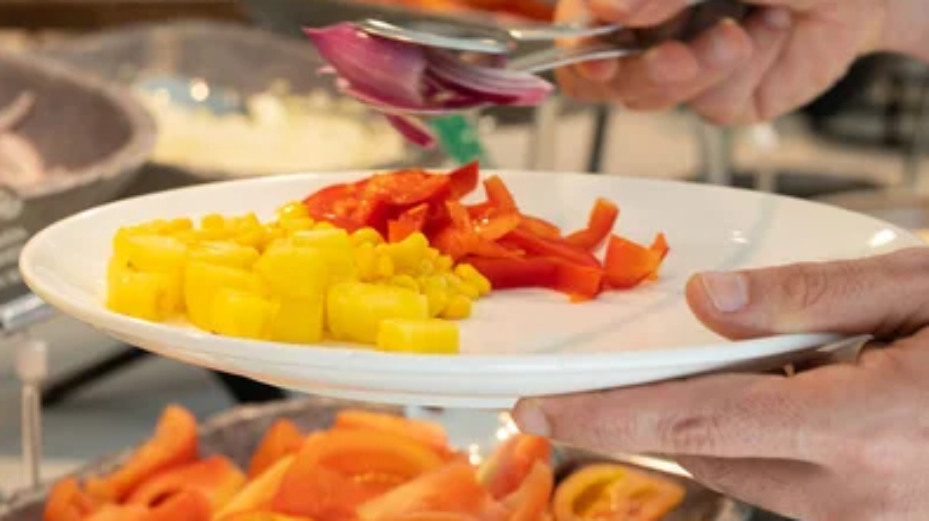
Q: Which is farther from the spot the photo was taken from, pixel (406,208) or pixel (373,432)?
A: pixel (373,432)
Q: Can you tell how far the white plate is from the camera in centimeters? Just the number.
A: 88.7
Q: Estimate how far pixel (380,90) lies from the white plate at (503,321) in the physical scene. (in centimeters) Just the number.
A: 14.4
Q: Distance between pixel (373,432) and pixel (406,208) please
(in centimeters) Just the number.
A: 16.3
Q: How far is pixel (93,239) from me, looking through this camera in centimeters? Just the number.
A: 93.1
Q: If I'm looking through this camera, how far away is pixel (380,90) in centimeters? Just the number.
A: 100.7
